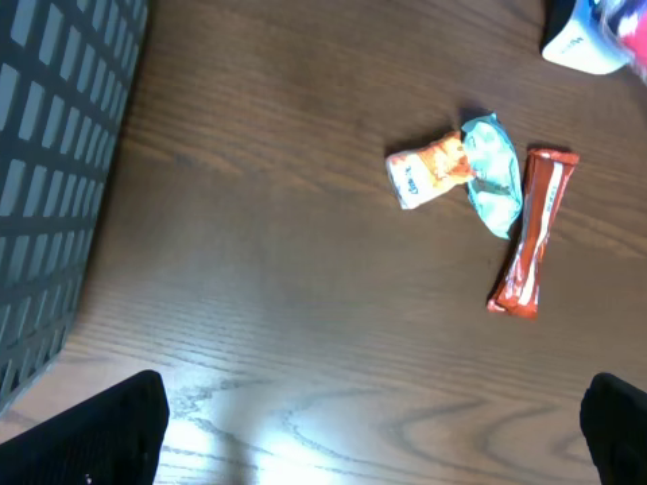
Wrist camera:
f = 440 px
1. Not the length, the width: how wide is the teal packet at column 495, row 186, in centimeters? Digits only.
4
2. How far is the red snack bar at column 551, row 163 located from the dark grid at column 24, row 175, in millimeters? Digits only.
427
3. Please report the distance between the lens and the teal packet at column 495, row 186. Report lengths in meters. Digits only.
0.41
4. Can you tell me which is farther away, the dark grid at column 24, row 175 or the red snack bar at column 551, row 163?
red snack bar
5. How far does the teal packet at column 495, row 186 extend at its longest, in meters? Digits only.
0.11
